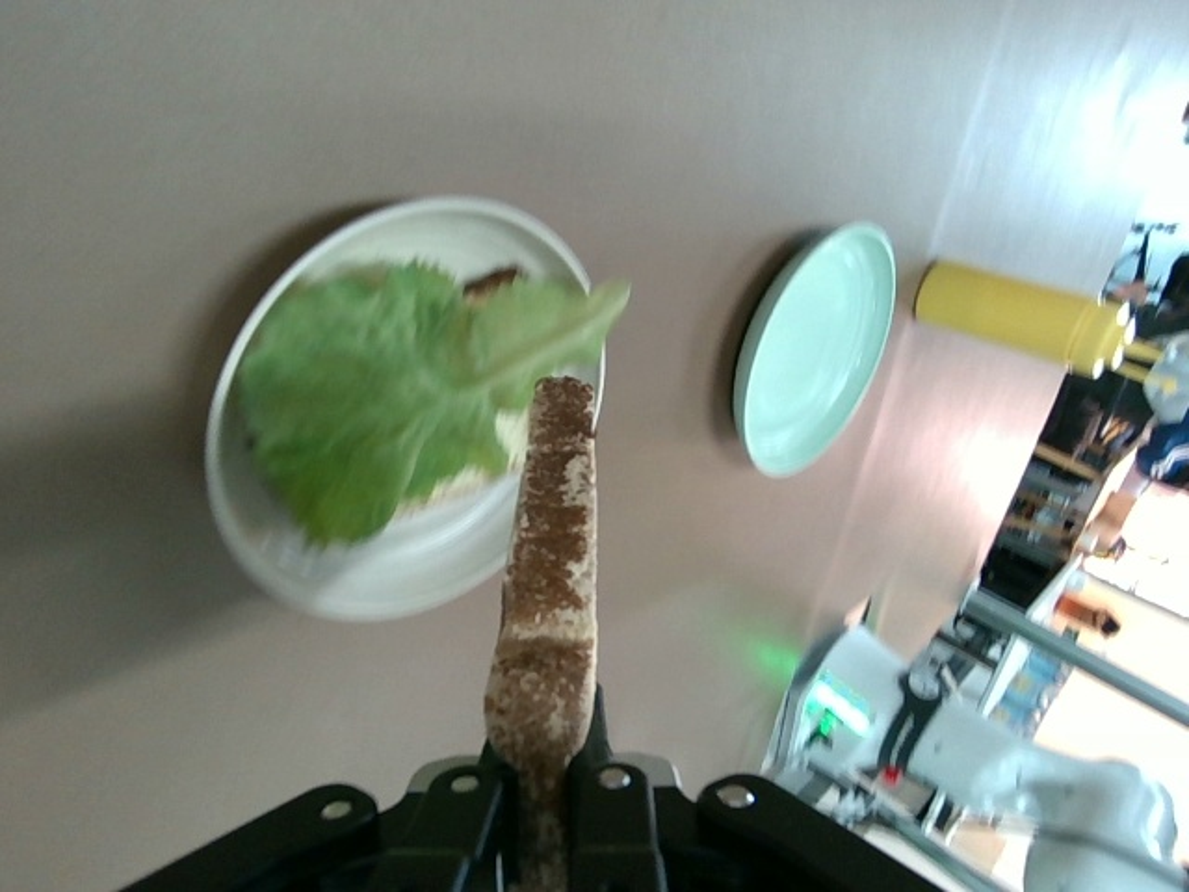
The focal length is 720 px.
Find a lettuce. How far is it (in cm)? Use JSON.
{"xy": [374, 376], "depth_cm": 28.6}
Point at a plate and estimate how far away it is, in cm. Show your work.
Location: (814, 339)
Edges: (761, 470), (863, 224)
Apparent size = √((863 − 761)² + (470 − 224)²) = 266 px
Actual size ≈ 19.7 cm
Distance from the camera = focal length × actual size ÷ apparent size = 720 × 19.7 ÷ 266 = 53.3 cm
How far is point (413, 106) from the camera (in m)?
0.290
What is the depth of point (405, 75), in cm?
28.3
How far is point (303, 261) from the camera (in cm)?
25.8
